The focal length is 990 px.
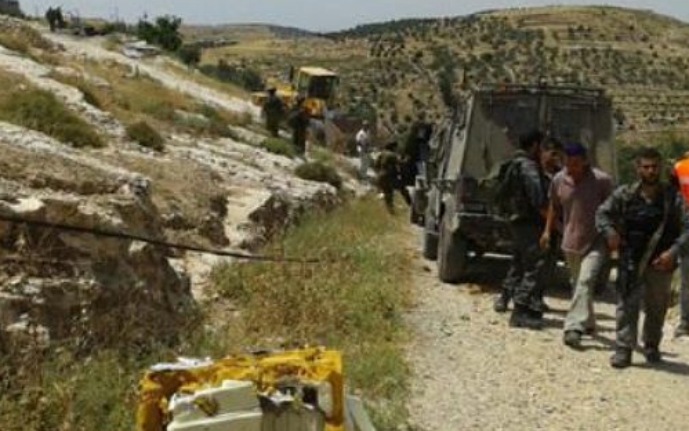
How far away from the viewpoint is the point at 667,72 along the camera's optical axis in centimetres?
7468

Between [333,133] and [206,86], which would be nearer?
[333,133]

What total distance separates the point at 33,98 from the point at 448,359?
6.25 meters

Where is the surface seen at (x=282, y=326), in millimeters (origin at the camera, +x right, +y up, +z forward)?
(-451, -805, 7185)

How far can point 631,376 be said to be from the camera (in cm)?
730

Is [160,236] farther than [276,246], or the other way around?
[276,246]

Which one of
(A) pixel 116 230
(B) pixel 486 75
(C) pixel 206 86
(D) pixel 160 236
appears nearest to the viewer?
(A) pixel 116 230

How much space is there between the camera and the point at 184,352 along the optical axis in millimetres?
5922

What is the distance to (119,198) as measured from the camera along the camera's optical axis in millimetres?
6680

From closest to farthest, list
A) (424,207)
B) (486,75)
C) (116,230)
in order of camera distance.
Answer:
1. (116,230)
2. (424,207)
3. (486,75)

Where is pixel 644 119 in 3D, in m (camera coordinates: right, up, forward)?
(16.65, 5.36, 56.23)

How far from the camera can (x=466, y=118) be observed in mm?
11230

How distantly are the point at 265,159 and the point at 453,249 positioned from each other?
7.95m

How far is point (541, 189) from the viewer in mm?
8814

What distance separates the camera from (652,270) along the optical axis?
24.5 feet

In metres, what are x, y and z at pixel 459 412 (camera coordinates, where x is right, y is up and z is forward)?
(0.72, -1.24, 6.33)

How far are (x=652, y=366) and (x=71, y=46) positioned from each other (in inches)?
1349

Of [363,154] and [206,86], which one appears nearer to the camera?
[363,154]

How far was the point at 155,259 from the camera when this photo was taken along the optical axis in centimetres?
668

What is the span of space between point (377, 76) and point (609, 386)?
214ft

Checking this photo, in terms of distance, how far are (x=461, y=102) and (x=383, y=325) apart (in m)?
4.65

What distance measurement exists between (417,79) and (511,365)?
62656mm

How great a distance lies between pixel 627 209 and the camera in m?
7.49
